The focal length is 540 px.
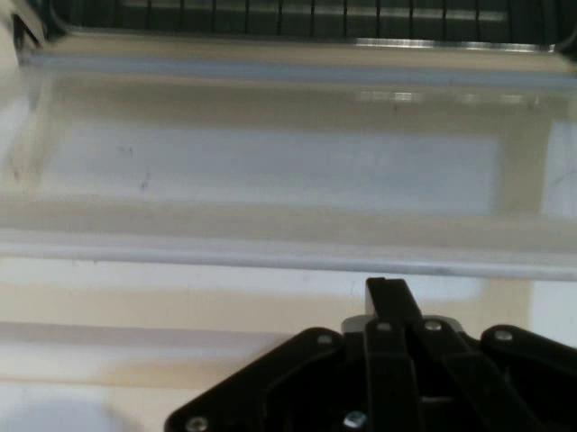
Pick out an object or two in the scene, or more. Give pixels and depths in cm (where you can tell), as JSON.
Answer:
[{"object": "rack", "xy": [297, 18], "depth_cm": 37.5}, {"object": "door glass", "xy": [270, 171]}]

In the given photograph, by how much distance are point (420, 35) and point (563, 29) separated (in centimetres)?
9.6

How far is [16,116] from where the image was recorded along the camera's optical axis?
41.9cm

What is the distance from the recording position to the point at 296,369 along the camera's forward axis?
11.9 cm

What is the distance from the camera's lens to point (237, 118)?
16.46 inches

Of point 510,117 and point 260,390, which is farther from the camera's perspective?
point 510,117

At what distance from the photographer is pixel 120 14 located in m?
0.38

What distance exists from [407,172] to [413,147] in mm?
20

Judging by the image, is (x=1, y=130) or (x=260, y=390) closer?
(x=260, y=390)

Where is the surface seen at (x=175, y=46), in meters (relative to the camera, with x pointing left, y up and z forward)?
(0.078, 0.116, 0.376)

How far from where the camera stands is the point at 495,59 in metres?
0.38

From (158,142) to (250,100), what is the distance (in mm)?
77

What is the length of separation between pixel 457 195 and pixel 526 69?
9.8 centimetres

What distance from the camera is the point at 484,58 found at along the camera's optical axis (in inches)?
14.82

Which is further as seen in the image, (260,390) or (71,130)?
(71,130)

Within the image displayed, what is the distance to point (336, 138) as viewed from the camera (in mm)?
413

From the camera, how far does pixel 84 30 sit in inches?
14.76

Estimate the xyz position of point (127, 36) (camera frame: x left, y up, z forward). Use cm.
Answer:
(11.0, 12.2, 37.5)
